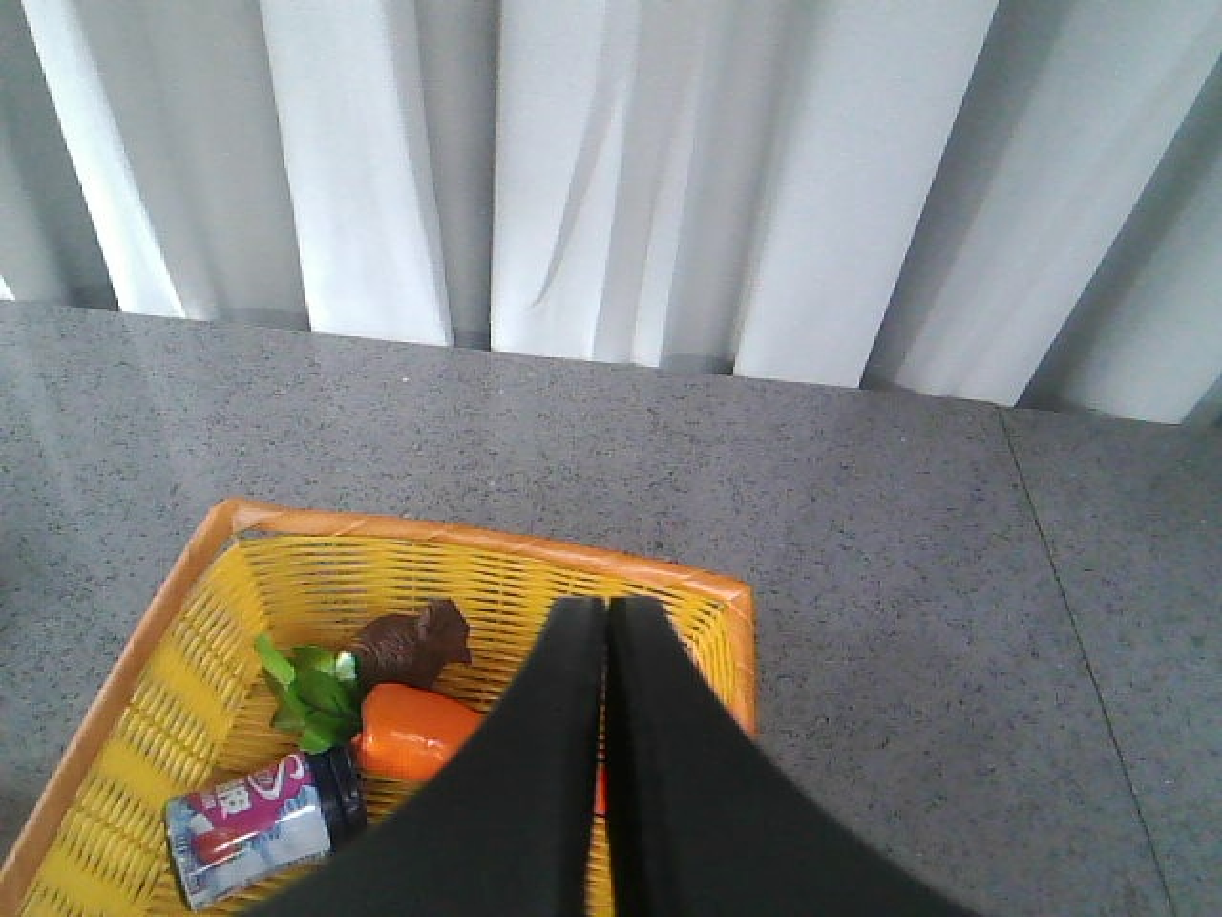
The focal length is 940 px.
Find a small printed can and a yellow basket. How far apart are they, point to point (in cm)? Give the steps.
Small printed can: at (235, 831), depth: about 40.1 cm
Yellow basket: at (176, 725), depth: about 44.1 cm
Gap in the image plane: about 5.4 cm
Depth gap = 44.1 - 40.1 = 4.0 cm
Straight-line distance = sqrt(gap in the image plane^2 + depth gap^2) = sqrt(5.4^2 + 4.0^2) = 6.7 cm
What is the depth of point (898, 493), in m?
0.642
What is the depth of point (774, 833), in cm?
6.4
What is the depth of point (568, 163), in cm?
57.1
